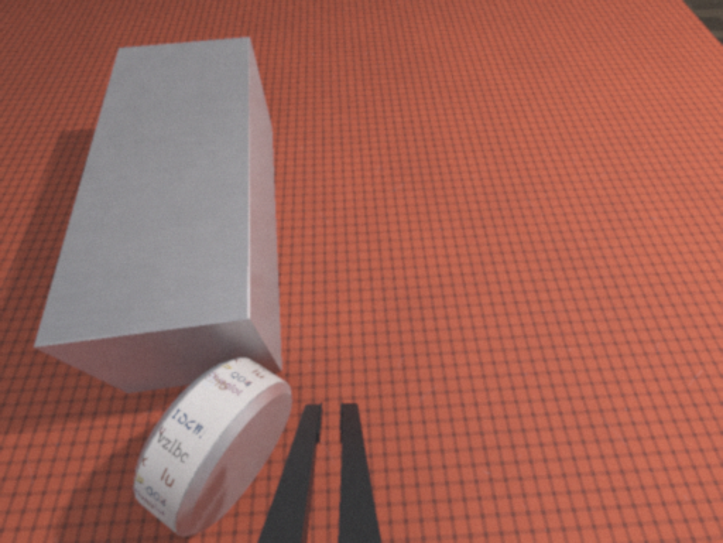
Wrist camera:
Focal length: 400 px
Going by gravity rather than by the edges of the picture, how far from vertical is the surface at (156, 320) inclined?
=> 90°.
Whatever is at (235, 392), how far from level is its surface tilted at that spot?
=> 31°.
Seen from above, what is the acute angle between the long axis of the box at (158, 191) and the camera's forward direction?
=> 7°.
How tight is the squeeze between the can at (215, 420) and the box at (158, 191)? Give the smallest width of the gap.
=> 0.5 cm.
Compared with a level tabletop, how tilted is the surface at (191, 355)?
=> 90°.
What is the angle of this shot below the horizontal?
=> 60°.
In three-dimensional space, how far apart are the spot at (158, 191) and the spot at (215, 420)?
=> 14.2 cm.
